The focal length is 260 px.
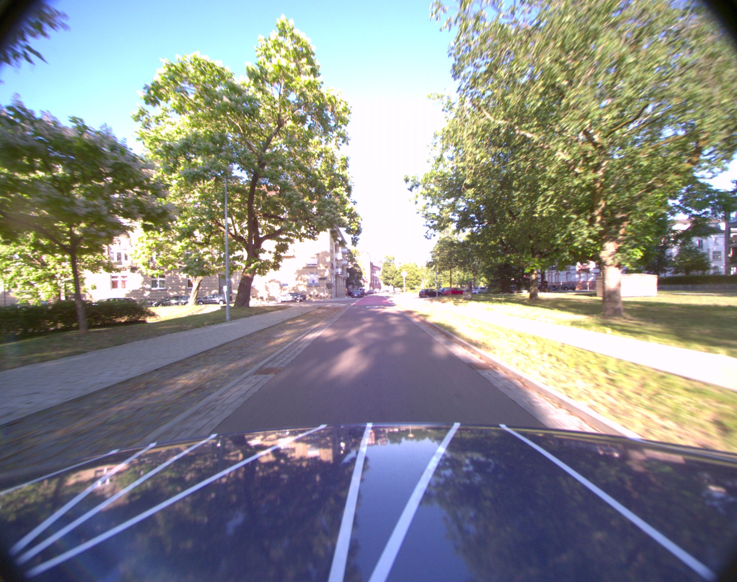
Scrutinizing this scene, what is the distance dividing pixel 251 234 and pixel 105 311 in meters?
9.34

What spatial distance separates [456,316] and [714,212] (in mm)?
41573

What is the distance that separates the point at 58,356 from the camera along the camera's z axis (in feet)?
20.6

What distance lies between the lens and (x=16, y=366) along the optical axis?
549cm

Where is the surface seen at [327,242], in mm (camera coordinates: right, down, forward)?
(-7186, -8612, 43706)

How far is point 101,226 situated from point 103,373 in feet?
12.3

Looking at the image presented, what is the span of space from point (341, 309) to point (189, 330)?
40.7 ft

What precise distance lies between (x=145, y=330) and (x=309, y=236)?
16.6 metres

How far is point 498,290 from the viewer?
3515 cm

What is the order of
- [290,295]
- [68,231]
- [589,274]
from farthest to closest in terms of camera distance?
[589,274] → [290,295] → [68,231]

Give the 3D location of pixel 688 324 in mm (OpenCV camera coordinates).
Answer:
(9367, 910, 7608)

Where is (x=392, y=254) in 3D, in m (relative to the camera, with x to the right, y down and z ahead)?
(5.26, -9.36, 60.91)

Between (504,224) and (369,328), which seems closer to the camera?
(369,328)

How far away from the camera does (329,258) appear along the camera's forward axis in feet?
144

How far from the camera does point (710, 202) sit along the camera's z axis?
1152 inches

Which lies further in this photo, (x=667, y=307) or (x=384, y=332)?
(x=667, y=307)

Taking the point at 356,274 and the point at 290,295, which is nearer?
the point at 290,295

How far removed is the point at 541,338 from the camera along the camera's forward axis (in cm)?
713

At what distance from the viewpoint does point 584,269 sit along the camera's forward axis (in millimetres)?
58937

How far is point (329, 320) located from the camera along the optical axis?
558 inches

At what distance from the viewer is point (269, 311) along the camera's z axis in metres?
18.2

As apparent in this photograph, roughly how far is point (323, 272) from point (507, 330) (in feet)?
124

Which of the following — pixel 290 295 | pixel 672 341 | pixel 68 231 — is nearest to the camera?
pixel 672 341
